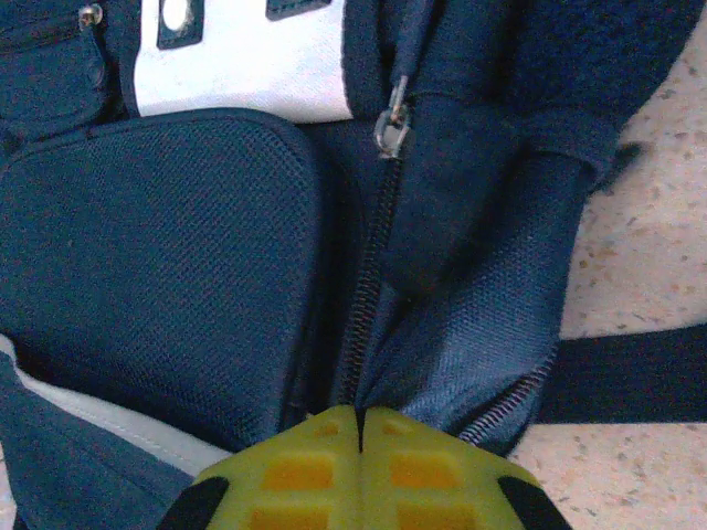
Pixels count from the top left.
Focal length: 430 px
As for point (665, 448) and point (57, 30), the farther away is point (57, 30).
The straight-line distance between point (676, 149) and point (629, 339) is 5 cm.
Point (629, 339) is at a depth of 12 cm.
The distance from the camera to point (449, 392) is 10 cm.
Relative to the camera, point (676, 149) sits at a depth of 11 cm.
Looking through the camera, point (447, 410) is about 10 cm away.
The estimated distance from point (57, 30) to point (449, 392) is 24 cm.
The scene depth at point (473, 241) is 10 cm.
